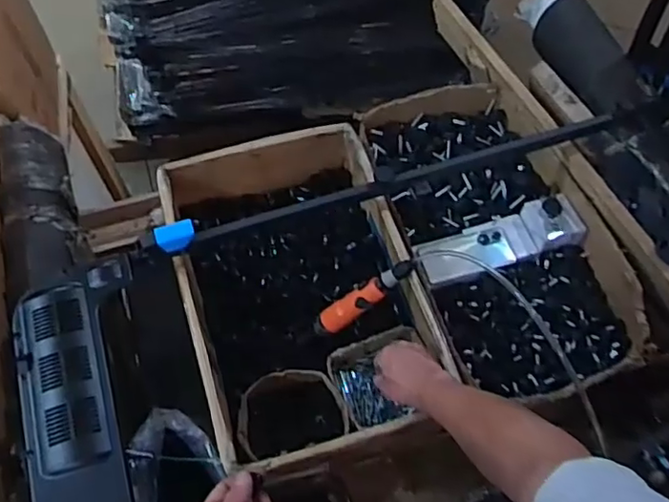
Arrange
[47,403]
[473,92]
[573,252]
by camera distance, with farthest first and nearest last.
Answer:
1. [473,92]
2. [573,252]
3. [47,403]

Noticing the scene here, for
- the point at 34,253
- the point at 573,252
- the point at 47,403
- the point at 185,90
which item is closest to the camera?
the point at 47,403

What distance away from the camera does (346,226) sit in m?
1.095

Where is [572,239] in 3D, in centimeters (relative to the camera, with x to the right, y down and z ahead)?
(41.0, -2.1, 104.2)

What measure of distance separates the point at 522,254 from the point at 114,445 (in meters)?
0.717

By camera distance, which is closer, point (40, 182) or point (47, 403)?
point (47, 403)

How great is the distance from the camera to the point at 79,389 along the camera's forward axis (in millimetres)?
838

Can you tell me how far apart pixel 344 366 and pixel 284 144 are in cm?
39.1

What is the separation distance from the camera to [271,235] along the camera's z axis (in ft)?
3.627

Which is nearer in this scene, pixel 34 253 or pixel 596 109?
pixel 34 253

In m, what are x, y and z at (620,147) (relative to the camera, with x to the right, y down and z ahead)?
(0.501, -0.181, 1.058)

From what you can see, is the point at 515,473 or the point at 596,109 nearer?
the point at 515,473

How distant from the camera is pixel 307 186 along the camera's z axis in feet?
3.776

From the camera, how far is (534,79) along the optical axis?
1.232 metres

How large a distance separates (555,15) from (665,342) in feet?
2.220

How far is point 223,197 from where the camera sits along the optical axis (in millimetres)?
1092

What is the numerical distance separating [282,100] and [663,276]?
1.411 metres

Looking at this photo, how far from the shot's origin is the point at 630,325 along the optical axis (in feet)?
3.113

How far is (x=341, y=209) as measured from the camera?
1.109 meters

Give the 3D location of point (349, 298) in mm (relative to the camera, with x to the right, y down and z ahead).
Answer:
(24, 75, 956)

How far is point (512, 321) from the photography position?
3.303ft

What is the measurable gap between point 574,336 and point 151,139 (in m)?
1.469

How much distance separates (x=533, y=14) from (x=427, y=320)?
2.506 feet
